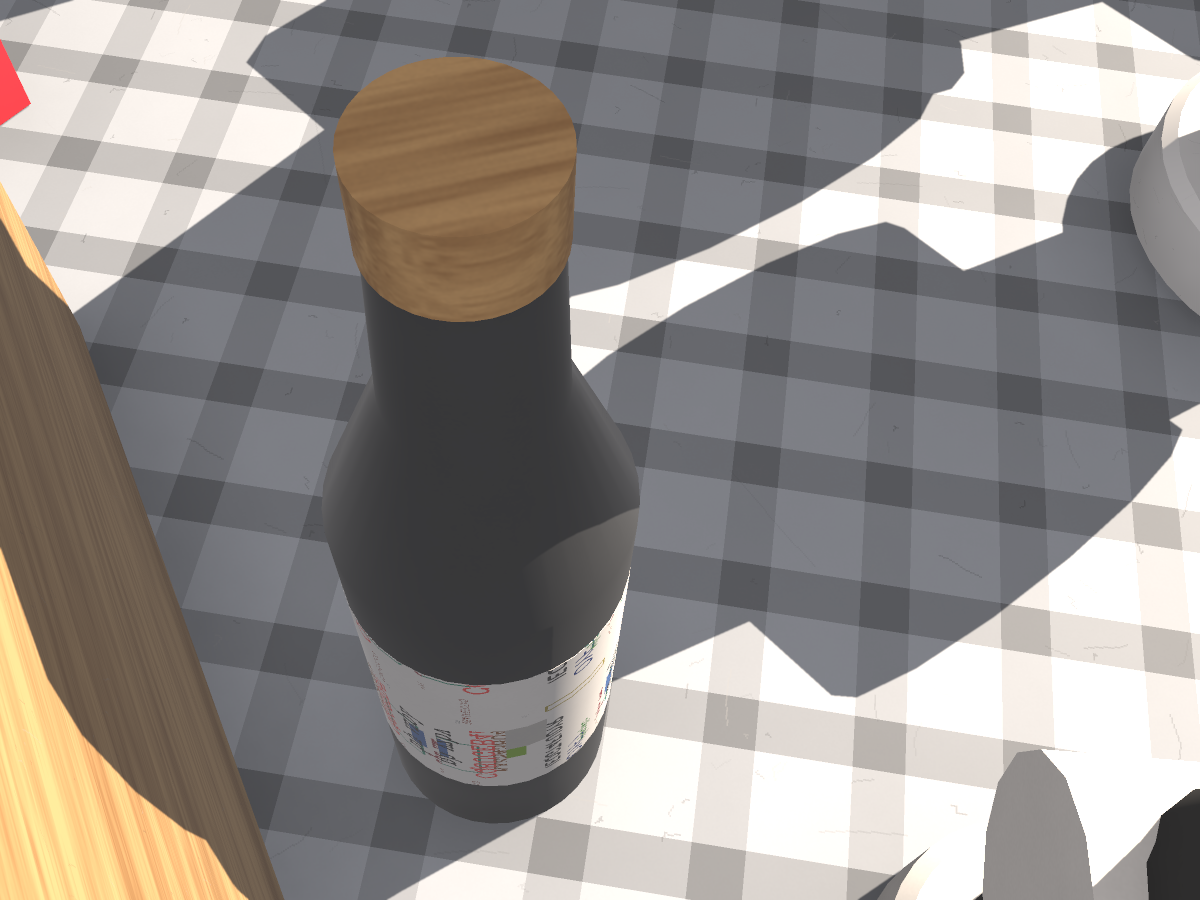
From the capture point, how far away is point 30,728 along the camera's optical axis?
0.468 ft

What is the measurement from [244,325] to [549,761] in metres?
0.20

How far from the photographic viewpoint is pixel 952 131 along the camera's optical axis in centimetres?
47.6

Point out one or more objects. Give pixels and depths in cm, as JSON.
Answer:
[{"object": "bottle", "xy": [476, 443], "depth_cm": 18.5}]

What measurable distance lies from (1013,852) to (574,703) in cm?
9.4

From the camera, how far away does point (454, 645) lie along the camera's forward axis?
0.22m

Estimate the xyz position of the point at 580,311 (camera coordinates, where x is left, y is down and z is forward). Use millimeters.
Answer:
(7, -48, 425)

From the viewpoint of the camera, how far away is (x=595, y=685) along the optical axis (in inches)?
10.79

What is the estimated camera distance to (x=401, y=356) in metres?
0.17

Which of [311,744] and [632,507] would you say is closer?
[632,507]

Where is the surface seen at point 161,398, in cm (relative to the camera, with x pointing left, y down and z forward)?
(14.3, -1.7, 39.9)

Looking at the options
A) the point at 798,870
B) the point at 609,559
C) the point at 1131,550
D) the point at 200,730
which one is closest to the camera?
the point at 609,559

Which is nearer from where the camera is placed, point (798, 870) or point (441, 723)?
point (441, 723)

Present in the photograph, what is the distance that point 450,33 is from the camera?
48.9 centimetres

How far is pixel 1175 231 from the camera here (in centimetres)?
42.6

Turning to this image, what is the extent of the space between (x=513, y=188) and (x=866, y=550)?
0.26 m

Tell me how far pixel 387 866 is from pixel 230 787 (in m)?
0.05

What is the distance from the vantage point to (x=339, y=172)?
0.15 metres
